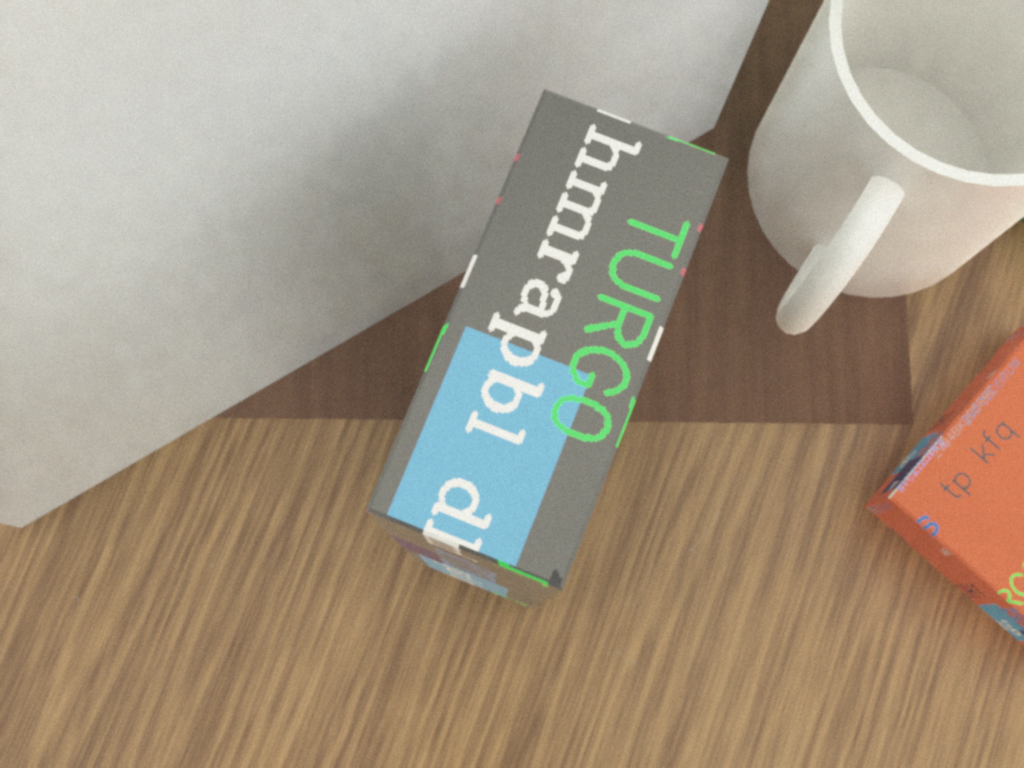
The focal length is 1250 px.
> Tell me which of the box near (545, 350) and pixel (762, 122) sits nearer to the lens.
box near (545, 350)
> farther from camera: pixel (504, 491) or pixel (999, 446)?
pixel (999, 446)
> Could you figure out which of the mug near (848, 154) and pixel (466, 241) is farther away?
pixel (466, 241)
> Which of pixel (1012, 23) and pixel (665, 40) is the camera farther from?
pixel (1012, 23)
